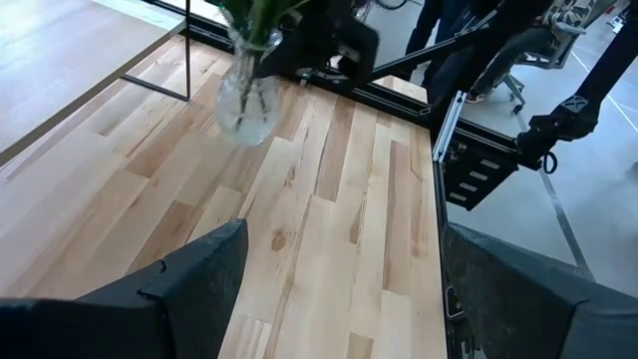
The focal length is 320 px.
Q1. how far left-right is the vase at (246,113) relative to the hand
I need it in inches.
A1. left 3.7in

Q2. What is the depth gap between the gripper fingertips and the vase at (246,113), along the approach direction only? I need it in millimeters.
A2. 272mm

